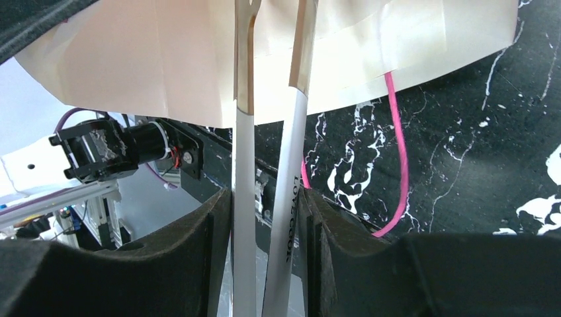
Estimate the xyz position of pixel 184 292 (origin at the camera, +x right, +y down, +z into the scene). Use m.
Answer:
(-0.026, 0.035, 0.076)

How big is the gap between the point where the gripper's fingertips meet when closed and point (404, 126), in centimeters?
14.2

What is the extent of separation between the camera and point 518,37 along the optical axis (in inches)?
6.74

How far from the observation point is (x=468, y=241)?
3.4cm

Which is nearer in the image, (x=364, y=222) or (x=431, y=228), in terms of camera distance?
(x=431, y=228)

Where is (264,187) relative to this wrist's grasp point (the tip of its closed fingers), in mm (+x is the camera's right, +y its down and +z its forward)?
(-13, 16, 215)

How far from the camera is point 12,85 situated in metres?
0.550

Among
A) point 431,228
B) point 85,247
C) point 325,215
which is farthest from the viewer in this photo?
point 85,247

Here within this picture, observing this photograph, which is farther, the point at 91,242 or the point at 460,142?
the point at 91,242

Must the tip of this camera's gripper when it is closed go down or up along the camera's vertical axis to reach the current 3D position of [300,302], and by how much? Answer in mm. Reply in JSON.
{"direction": "down", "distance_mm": 170}

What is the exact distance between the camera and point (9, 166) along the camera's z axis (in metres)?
0.335

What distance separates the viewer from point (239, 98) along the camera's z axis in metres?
0.133

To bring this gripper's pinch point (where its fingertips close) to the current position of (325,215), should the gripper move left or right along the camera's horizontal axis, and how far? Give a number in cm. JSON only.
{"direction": "right", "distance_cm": 2.4}

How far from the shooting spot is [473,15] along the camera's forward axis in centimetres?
17.6

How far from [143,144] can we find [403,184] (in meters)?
0.371

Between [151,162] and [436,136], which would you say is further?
[151,162]

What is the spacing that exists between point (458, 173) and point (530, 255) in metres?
0.208

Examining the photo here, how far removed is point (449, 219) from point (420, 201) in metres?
0.025

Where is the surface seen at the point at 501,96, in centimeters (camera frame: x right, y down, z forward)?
(14.3, -4.3, 18.4)

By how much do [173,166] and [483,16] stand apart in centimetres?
45.8

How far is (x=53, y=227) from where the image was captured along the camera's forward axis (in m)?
1.193

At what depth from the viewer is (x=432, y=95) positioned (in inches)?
8.26

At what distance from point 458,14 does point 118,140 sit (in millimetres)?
415

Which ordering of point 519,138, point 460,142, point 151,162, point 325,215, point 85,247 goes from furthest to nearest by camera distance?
point 85,247 → point 151,162 → point 460,142 → point 519,138 → point 325,215

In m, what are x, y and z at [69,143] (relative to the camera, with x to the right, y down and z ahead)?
(-0.273, -0.023, 0.367)

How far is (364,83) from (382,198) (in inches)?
4.09

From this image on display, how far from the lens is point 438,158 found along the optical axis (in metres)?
0.220
